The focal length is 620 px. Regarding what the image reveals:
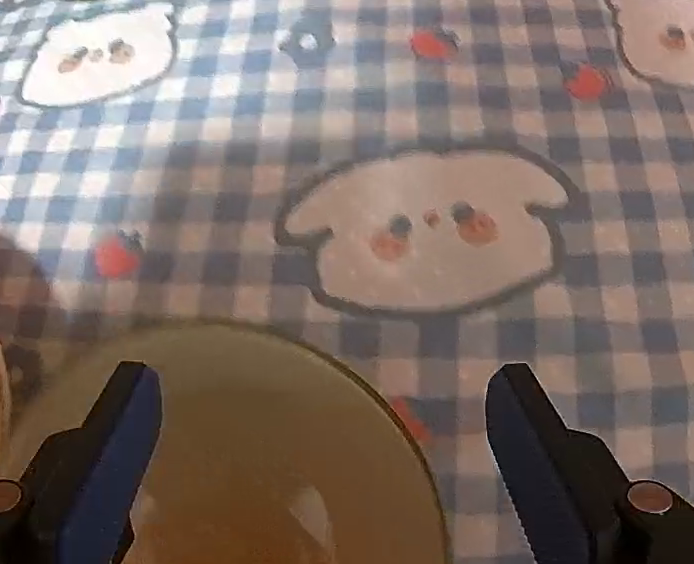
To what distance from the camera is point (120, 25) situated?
1.071ft

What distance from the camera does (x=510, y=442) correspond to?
104 mm

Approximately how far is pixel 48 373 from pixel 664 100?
12.19 inches

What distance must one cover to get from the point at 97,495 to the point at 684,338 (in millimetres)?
215

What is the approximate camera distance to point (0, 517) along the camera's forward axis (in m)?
0.070

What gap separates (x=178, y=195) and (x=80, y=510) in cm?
21.1

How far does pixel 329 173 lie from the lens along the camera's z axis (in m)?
0.265

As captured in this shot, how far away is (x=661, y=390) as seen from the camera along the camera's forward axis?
0.687 feet

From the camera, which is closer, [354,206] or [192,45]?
[354,206]

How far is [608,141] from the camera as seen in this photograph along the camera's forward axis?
255mm

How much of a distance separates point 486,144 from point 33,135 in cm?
23.7

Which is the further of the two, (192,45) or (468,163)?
(192,45)

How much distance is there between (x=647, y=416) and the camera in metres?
0.207

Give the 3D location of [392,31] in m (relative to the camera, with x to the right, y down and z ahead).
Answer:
(0.024, -0.127, 0.296)

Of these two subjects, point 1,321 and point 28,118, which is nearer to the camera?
point 1,321

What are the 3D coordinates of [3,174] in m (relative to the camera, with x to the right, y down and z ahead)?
(-0.184, -0.054, 0.290)

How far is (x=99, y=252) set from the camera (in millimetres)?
263
